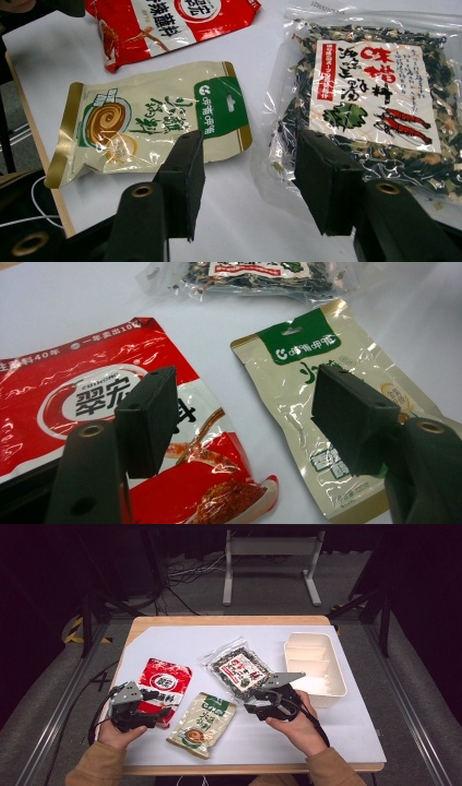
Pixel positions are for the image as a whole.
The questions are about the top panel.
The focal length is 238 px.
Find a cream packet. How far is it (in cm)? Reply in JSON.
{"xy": [147, 117], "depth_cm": 23.4}
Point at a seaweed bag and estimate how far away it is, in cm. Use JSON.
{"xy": [376, 93], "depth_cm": 20.9}
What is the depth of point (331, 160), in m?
0.074
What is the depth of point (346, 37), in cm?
25.3
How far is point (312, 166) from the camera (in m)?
0.084
